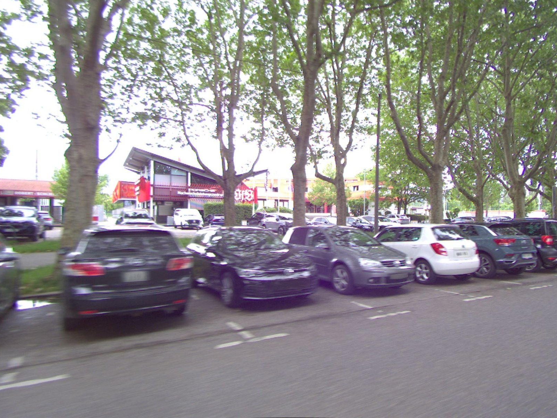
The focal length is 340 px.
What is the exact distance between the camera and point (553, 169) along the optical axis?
1562 inches

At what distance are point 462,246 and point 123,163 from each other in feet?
166

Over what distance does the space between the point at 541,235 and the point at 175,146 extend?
63.1 ft

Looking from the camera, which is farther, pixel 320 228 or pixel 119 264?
pixel 320 228

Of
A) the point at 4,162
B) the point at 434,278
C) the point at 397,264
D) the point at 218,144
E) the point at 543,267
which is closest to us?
the point at 397,264

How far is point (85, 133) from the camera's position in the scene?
890 cm

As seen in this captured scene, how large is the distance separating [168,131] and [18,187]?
22.5 m

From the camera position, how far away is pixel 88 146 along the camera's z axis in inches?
354

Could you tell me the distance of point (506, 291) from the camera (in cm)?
712

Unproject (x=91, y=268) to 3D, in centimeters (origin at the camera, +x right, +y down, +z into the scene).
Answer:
(-244, 74, 460)

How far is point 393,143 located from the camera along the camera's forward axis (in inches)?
1356

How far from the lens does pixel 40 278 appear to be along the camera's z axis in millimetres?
8106

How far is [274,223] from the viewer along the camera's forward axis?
2425 cm

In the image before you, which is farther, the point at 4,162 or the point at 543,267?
the point at 4,162

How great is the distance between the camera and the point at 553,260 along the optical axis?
436 inches

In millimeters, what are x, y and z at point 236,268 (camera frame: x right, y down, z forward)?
(-738, 1007, 6106)

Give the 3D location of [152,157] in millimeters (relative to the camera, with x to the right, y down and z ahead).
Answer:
(-13701, -5423, 38152)

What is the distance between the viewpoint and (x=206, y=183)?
40.5 meters

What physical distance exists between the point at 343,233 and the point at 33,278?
25.1ft

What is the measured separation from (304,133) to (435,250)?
207 inches

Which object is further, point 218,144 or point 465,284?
point 218,144

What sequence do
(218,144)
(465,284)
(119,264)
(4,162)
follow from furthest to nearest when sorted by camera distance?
(4,162)
(218,144)
(465,284)
(119,264)

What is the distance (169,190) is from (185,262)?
35580mm
